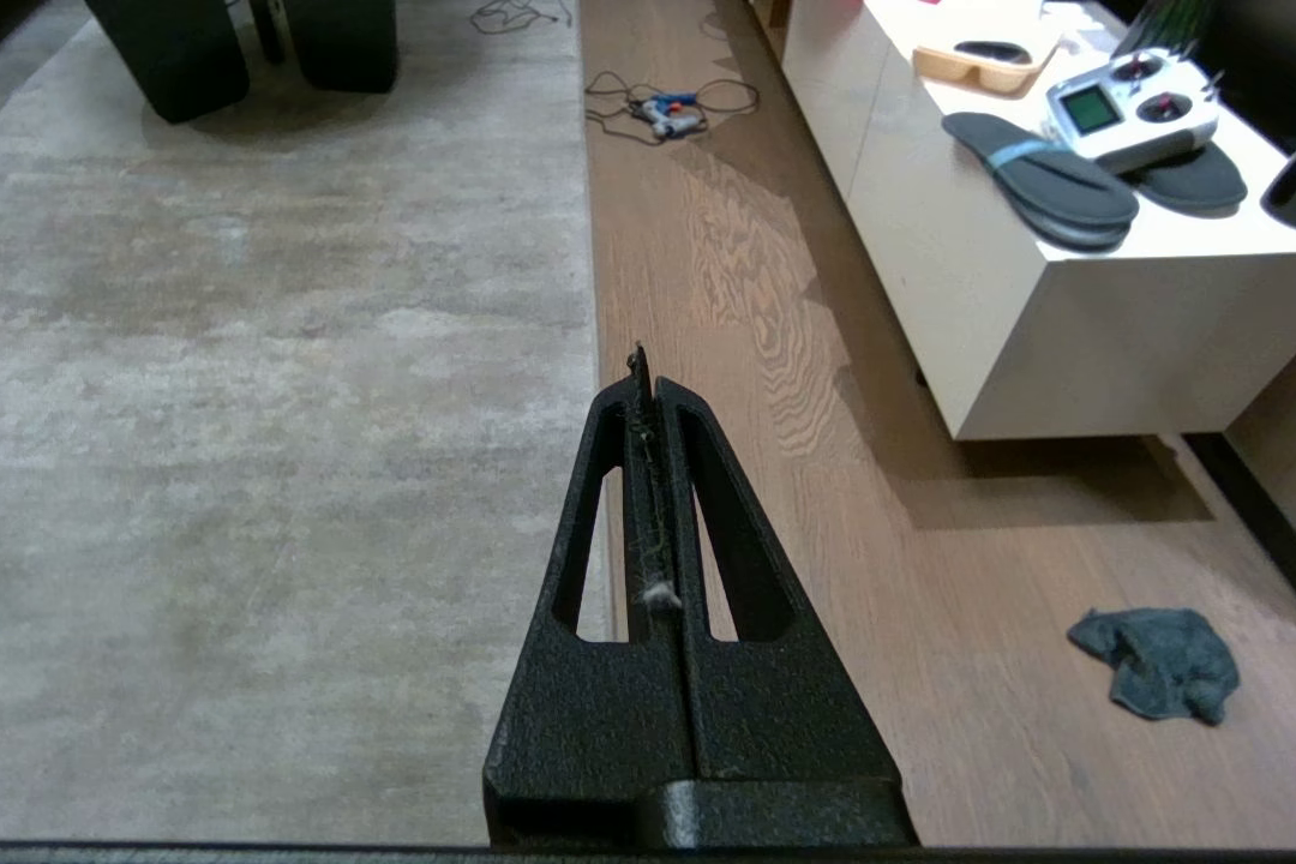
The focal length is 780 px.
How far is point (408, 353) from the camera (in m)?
1.305
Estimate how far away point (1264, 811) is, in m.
0.827
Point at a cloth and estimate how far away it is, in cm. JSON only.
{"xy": [1156, 663], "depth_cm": 89.2}
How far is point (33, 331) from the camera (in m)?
1.343
